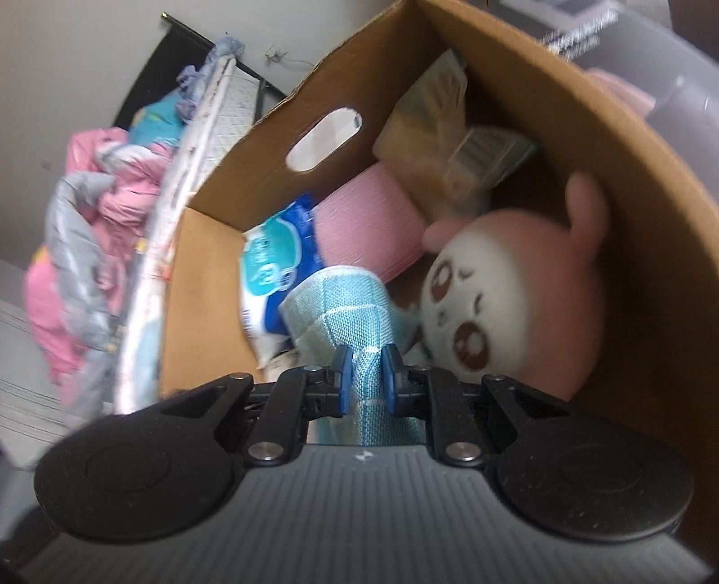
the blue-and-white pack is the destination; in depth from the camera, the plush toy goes farther
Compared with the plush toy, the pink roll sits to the left in the photo.
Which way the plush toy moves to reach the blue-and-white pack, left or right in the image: left.
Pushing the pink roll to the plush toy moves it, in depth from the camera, closer
